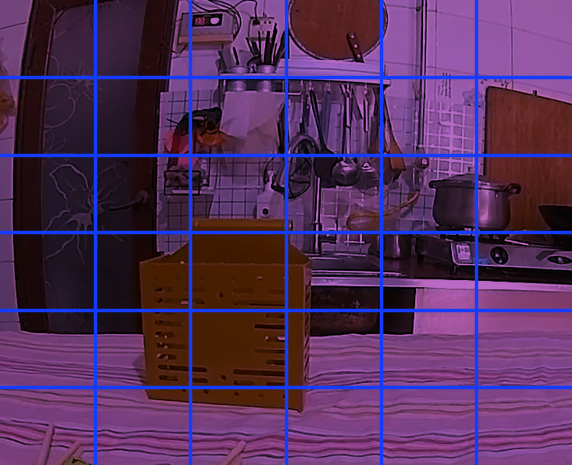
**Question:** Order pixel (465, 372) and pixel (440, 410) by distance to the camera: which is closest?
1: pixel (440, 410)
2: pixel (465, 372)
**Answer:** 1: pixel (440, 410)

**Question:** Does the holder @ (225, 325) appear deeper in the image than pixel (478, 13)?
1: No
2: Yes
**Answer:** 1: No

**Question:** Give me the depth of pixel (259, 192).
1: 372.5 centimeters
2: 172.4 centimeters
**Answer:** 2: 172.4 centimeters

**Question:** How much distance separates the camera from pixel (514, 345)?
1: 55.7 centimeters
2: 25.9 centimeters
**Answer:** 1: 55.7 centimeters

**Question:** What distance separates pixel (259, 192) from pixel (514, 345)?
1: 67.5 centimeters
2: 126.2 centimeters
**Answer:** 2: 126.2 centimeters

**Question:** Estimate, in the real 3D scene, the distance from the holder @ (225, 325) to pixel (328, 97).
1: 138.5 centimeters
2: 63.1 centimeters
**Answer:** 1: 138.5 centimeters

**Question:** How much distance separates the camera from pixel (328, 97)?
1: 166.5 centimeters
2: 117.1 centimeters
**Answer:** 1: 166.5 centimeters

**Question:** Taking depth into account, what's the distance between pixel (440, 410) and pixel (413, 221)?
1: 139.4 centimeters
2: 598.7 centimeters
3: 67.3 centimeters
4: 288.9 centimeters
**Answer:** 1: 139.4 centimeters

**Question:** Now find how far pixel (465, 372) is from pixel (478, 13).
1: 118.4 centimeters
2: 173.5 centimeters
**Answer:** 2: 173.5 centimeters

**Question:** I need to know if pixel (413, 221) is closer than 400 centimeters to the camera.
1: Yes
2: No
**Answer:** 1: Yes

